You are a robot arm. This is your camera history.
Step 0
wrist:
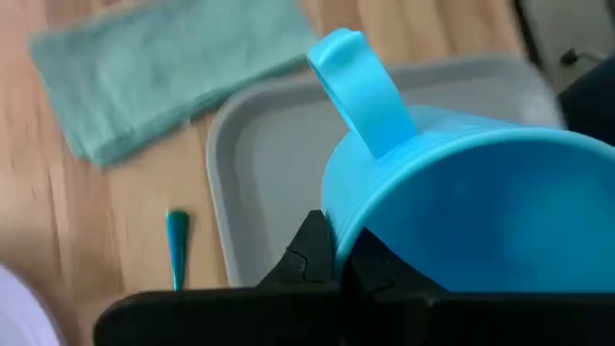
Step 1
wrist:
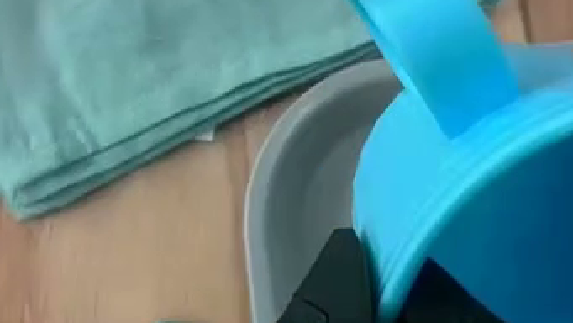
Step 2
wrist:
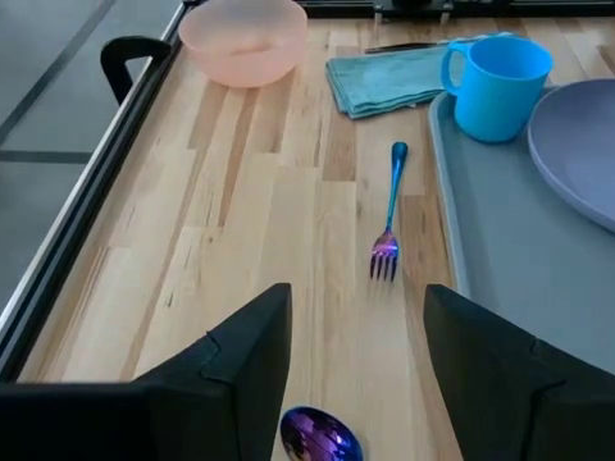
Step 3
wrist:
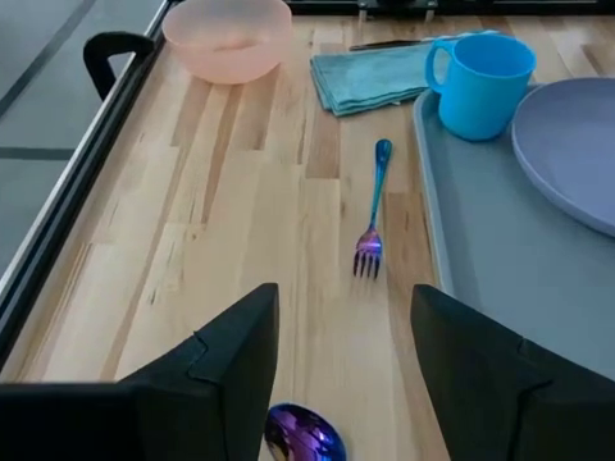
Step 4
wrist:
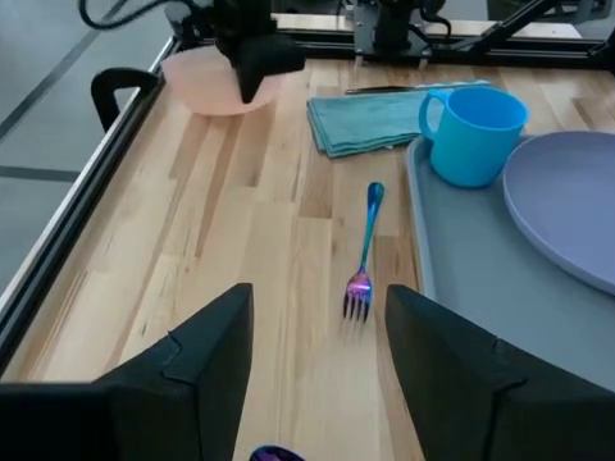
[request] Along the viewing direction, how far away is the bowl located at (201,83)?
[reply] About 0.570 m.
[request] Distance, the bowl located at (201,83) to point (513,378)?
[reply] About 0.584 m.
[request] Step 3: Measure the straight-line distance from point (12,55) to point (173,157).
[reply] About 2.521 m.
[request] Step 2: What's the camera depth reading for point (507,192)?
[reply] About 0.429 m.
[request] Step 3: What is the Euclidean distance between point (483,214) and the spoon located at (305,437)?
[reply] About 0.275 m.
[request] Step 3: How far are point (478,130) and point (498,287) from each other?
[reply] About 0.192 m.
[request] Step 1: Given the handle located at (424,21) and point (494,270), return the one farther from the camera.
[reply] Point (494,270).
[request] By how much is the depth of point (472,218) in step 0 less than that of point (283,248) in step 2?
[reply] 0.281 m.
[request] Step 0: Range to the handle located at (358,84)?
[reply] About 0.078 m.
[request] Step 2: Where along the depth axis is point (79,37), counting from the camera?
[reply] About 2.529 m.
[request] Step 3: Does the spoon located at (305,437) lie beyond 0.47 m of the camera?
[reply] No.
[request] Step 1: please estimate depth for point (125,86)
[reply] About 0.237 m.
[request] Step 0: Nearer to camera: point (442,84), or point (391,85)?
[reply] Point (391,85).
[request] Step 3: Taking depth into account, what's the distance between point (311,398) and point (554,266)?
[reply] About 0.252 m.
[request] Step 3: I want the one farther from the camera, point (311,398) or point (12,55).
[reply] Point (12,55).
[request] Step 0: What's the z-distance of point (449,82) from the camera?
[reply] About 0.327 m.
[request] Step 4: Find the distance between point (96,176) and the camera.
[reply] About 0.494 m.
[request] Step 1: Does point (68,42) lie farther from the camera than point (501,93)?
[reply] Yes.
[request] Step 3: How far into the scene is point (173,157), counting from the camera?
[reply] About 0.491 m.
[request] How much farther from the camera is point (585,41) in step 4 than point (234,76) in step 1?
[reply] 0.504 m.
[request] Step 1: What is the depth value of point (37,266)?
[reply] About 0.228 m.
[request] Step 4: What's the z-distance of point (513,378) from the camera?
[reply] About 0.062 m.
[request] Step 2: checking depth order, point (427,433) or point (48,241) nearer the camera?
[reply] Point (427,433).
